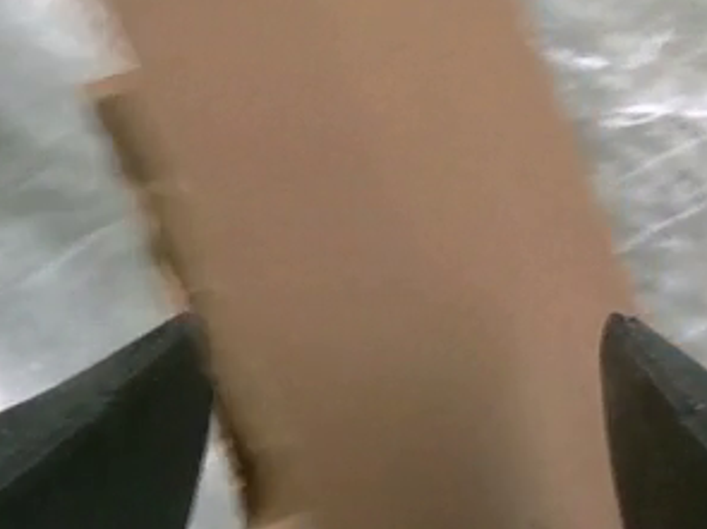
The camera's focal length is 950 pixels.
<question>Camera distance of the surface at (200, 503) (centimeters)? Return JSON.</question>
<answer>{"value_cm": 27.8}</answer>
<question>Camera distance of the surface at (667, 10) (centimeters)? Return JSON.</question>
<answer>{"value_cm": 29.7}</answer>
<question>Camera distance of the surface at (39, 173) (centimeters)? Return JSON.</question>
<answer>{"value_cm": 28.0}</answer>
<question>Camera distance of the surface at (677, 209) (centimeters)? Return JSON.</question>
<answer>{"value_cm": 29.3}</answer>
